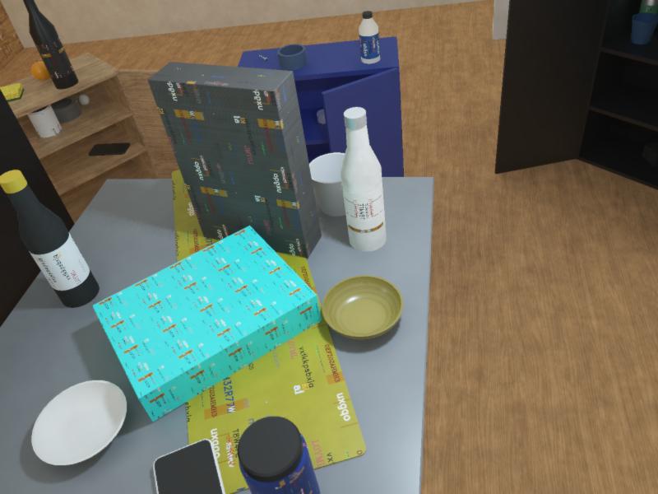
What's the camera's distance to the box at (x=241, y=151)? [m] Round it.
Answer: 0.82 metres
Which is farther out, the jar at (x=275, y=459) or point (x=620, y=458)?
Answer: point (x=620, y=458)
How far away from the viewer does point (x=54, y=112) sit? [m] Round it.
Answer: 2.02 metres
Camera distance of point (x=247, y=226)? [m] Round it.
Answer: 0.92 metres
